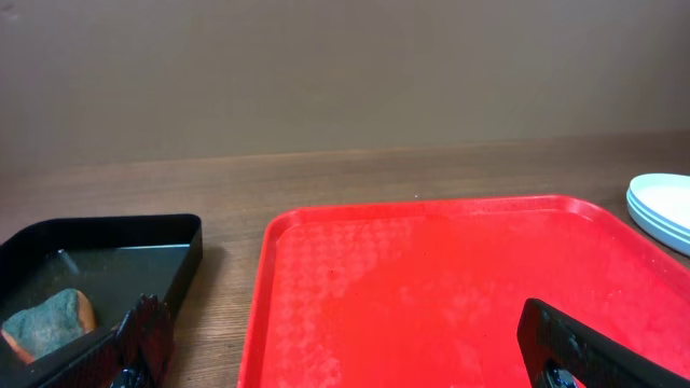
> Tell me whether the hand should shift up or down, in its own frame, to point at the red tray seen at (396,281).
To aim directly at the red tray seen at (396,281), the end effector must shift, in its own frame, down.
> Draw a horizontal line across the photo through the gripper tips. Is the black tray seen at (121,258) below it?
No.
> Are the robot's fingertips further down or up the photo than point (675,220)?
The robot's fingertips are further down in the photo.
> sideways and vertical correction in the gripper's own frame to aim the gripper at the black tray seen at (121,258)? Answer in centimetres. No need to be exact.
Shift 24 cm to the left and 15 cm down.
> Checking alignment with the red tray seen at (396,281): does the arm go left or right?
Right, as far as I can tell.
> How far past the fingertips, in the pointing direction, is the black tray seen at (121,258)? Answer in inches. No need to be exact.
9 in ahead.
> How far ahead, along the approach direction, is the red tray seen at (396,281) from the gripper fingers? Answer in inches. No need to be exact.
Roughly 8 in.
